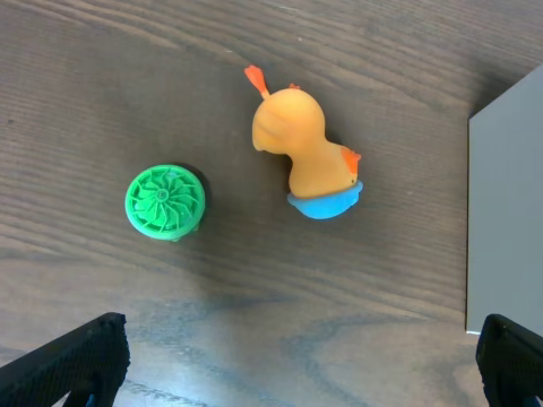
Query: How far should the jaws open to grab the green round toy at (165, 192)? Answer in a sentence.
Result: From the image, the width of the green round toy at (165, 192) is estimated at 5.1 cm.
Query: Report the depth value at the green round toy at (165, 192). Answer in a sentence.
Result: Judging by eye, the green round toy at (165, 192) is 24.5 cm from the camera.
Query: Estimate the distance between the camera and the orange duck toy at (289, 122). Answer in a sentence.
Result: The distance from the camera to the orange duck toy at (289, 122) comes out to 25.1 cm.
